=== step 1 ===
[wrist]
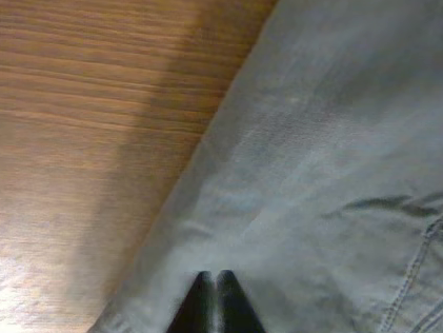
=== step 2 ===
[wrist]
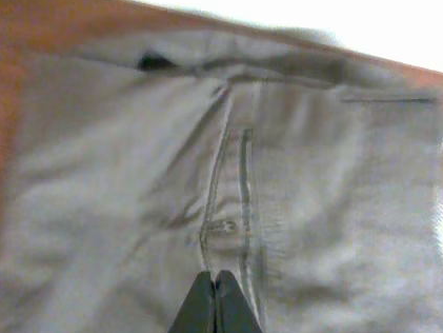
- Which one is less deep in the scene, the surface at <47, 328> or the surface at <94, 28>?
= surface at <47, 328>
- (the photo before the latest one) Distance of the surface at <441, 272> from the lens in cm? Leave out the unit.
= 22.4
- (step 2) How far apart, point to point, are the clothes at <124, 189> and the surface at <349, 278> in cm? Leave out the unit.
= 16.3
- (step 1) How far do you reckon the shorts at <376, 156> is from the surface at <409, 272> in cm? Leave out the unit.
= 8.7
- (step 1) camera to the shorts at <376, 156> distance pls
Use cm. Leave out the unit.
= 20.1
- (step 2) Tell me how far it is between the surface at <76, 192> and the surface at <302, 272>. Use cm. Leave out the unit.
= 16.2
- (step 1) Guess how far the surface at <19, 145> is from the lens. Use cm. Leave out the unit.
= 19.5
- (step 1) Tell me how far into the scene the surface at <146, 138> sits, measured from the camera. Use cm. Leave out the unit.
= 19.6
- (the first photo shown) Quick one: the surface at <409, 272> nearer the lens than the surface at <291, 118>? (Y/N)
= N.
